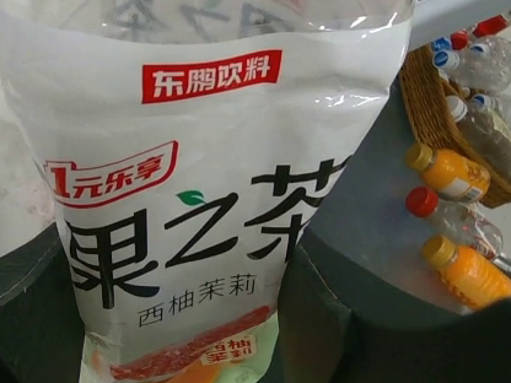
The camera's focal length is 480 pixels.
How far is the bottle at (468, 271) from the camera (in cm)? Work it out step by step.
Physical size: about 6.1 cm
Edges: (451, 291), (482, 256)
Apparent size = sqrt((482 - 451)^2 + (291 - 256)^2) = 47 px
Distance = focal length * physical size / apparent size = 480 * 6.1 / 47 = 62.3 cm
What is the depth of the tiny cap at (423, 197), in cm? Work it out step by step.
Physical size: about 4.0 cm
Edges: (415, 215), (428, 188)
Apparent size = sqrt((428 - 415)^2 + (215 - 188)^2) = 30 px
Distance = focal length * physical size / apparent size = 480 * 4.0 / 30 = 64.0 cm
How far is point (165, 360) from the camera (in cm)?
13.3
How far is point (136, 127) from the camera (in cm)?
7.7
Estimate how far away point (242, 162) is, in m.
0.09
